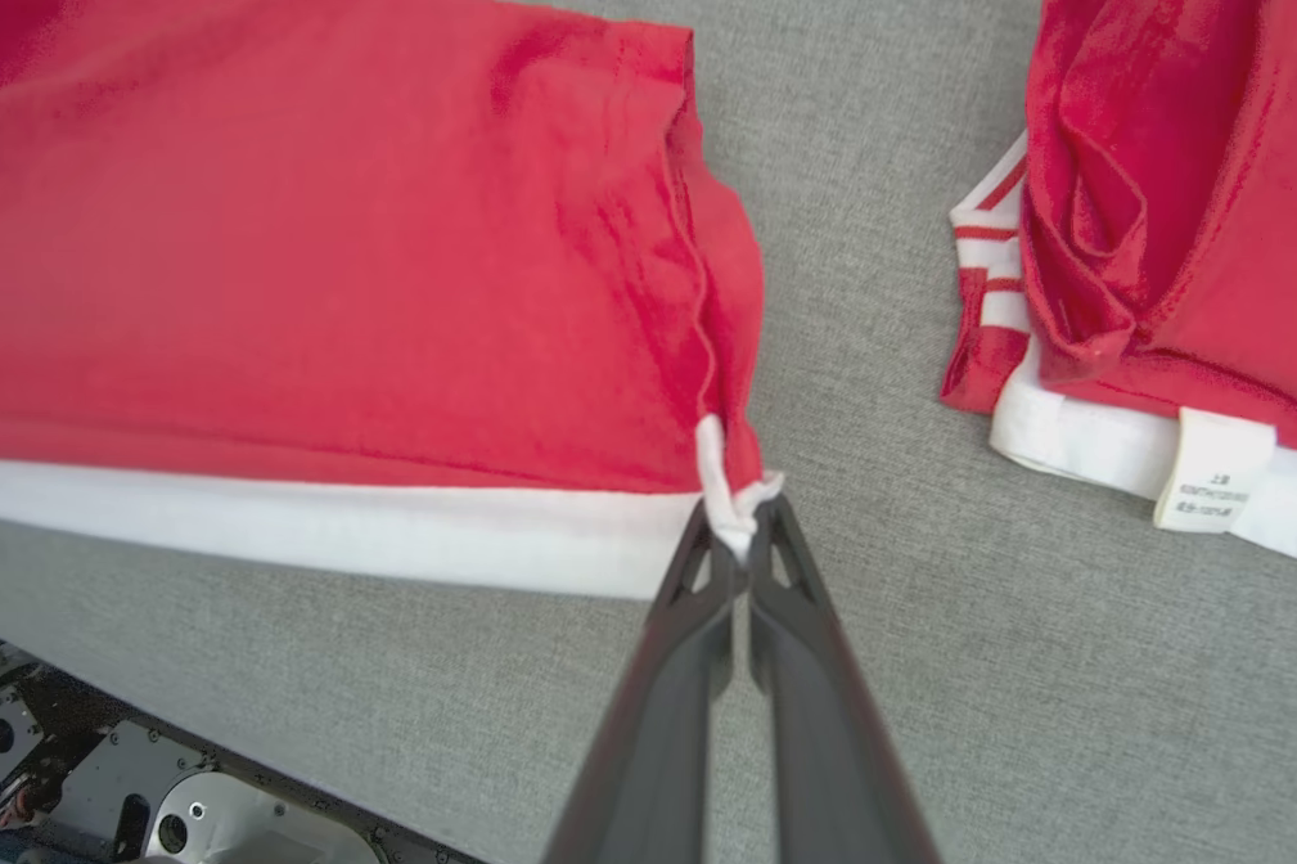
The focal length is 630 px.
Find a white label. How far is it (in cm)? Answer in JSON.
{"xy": [1211, 472], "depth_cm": 16.0}
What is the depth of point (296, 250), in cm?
18.5
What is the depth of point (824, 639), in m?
0.074
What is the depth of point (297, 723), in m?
0.195
